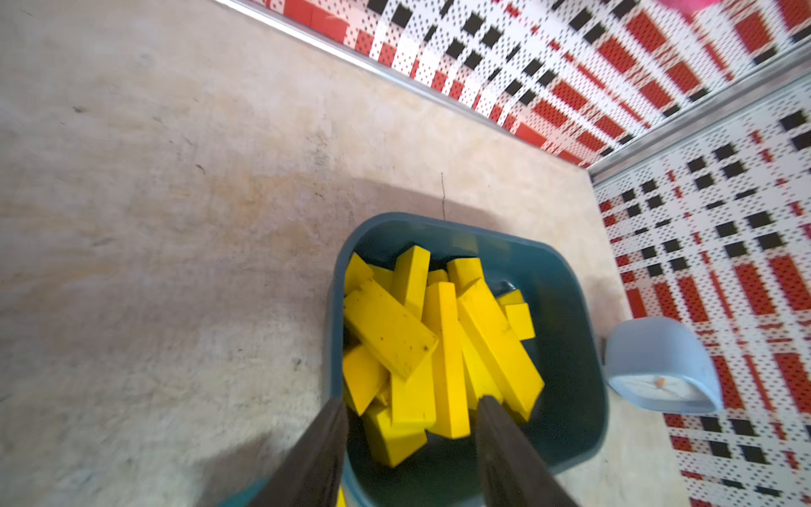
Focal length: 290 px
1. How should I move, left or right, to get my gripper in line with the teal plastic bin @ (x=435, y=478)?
Right
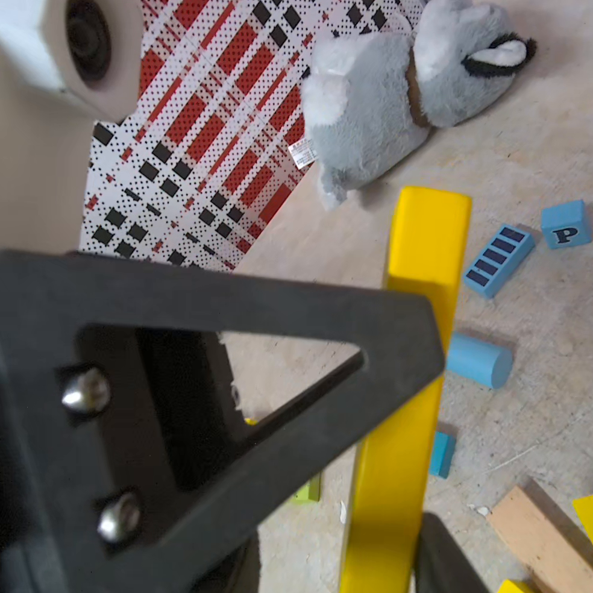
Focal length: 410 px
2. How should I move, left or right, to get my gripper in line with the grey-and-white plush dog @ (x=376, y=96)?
Right
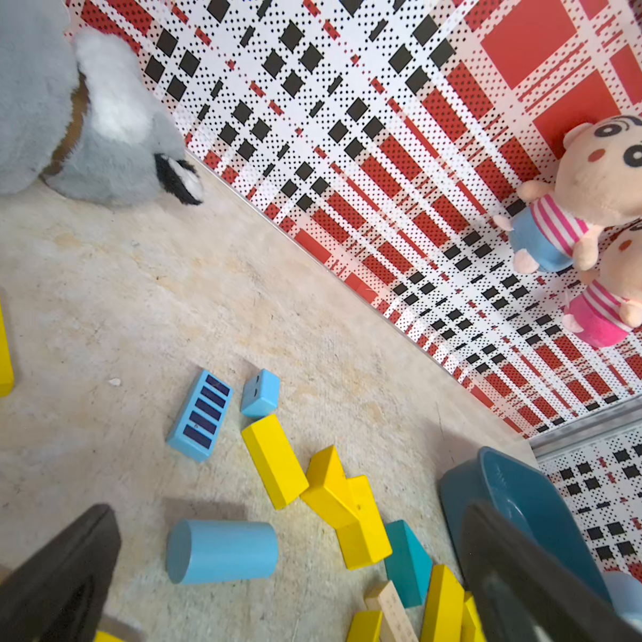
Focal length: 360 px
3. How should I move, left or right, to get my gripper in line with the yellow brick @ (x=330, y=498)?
Right
